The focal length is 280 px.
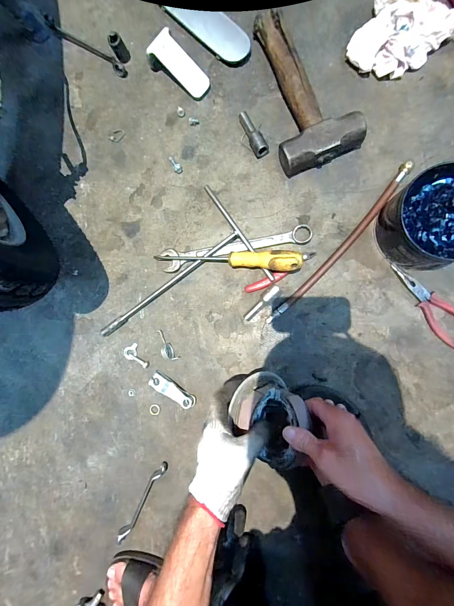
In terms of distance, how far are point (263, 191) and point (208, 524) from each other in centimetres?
46.8

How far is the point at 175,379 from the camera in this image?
48.7 centimetres

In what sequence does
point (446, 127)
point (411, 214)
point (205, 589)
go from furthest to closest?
point (446, 127), point (411, 214), point (205, 589)

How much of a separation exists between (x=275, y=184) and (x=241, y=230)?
96 mm

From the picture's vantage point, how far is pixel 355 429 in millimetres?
303

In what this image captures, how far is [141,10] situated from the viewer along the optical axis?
1.697 feet

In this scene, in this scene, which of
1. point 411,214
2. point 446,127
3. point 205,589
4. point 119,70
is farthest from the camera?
point 119,70

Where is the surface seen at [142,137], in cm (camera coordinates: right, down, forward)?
(-15.5, -30.3, 50.7)

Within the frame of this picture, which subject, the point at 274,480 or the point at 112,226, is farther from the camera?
the point at 112,226

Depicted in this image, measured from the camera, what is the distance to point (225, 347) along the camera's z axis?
1.565 feet

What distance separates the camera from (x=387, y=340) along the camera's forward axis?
0.44 m

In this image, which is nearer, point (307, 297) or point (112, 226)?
point (307, 297)

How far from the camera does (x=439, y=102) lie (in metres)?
0.43

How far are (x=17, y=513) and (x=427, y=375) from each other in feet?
2.55

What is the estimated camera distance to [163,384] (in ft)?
1.57

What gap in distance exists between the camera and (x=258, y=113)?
1.571ft

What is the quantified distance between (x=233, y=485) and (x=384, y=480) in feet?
0.50

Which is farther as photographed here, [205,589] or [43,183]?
[43,183]

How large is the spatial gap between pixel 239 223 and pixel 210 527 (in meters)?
0.42

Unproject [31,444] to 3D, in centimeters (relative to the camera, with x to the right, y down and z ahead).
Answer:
(-37.7, 27.1, 53.2)

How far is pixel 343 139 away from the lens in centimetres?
41.8

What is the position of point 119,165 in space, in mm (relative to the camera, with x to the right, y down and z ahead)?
(-199, -255, 514)

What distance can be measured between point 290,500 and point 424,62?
2.415 feet
